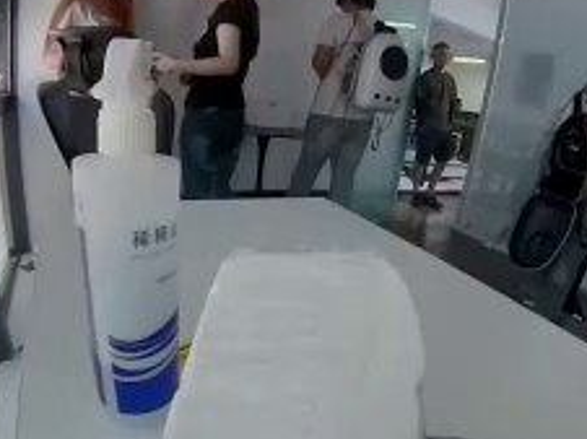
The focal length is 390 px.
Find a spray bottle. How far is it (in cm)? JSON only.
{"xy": [125, 190], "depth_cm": 18.7}
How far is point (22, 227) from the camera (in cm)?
174.6
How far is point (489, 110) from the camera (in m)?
3.17
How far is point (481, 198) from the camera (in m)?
3.33
